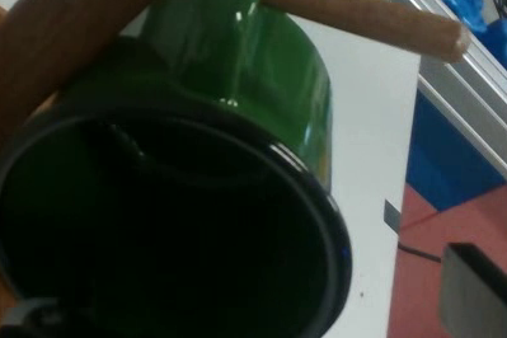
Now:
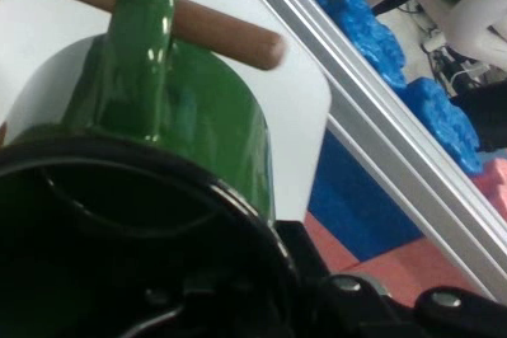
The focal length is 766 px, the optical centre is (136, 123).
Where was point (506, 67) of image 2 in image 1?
out of view
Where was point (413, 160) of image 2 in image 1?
[497, 107]
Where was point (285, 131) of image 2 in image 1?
[378, 90]
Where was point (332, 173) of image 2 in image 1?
hidden
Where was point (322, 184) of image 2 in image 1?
hidden
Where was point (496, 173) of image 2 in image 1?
out of view
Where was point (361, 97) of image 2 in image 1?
hidden
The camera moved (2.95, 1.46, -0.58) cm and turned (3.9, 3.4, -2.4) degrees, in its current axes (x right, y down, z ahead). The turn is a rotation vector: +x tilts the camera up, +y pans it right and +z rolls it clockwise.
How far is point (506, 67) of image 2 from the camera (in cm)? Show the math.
In image 1: out of view, so can't triangulate
Depth ≈ 129.0 cm
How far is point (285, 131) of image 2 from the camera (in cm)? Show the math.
In image 1: (378, 90)
Lens distortion: small
Without the rotation = (378, 90) rotated by (-3.9, -3.4, 2.4) degrees = (329, 151)
Disparity in x = 329 - 285 = 44 px
Pixels from centre = 329 - 136 = 193 px
Depth = (focal length · move right - pixels from centre · move ahead) / disparity = (766 · 2.95 - 193 · (-0.58)) / 44 = (2259.7 - (-111.94)) / 44 = 2371.64 / 44 = 53.9 cm
